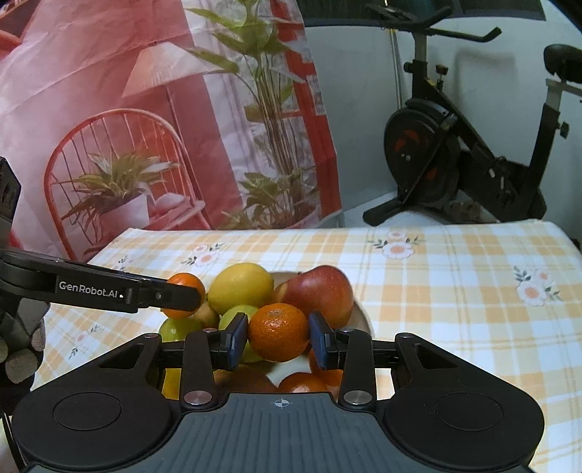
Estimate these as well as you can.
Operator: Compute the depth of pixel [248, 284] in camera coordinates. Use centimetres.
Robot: ~23.7 cm.
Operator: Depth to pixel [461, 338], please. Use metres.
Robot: ~0.180 m.
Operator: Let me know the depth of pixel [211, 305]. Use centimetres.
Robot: ~24.9 cm.
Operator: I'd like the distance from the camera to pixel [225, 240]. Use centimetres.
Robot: ~43.2 cm.
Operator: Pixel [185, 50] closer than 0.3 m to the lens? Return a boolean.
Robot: False
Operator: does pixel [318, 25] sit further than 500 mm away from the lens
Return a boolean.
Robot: True
